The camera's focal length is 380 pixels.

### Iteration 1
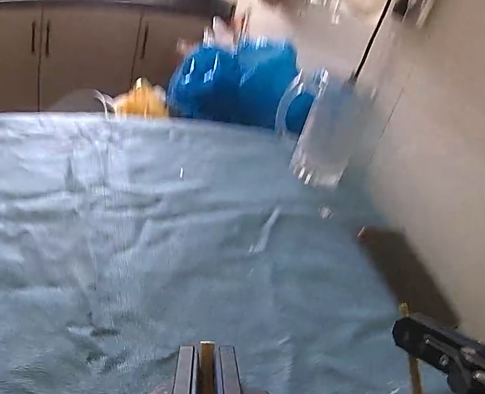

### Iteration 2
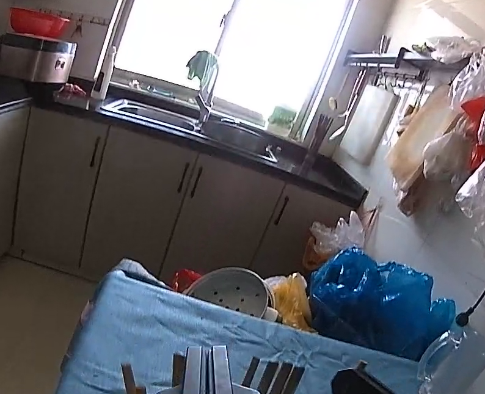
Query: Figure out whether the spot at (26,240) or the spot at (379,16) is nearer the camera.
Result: the spot at (26,240)
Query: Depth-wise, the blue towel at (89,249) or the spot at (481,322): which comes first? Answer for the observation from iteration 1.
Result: the blue towel at (89,249)
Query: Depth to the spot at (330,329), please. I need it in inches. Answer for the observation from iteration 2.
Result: 35.6 in
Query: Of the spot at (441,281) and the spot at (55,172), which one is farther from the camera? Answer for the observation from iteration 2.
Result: the spot at (55,172)
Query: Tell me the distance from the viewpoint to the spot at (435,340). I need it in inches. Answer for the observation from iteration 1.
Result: 6.5 in
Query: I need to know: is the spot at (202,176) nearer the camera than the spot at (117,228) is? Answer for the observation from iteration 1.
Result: no
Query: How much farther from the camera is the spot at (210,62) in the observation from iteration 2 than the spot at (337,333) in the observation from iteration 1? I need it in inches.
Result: 54.1 in
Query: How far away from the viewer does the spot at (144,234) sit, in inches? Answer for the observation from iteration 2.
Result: 61.9 in
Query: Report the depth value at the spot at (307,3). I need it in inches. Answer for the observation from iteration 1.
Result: 36.2 in
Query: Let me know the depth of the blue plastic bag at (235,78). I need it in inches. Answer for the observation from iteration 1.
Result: 30.6 in
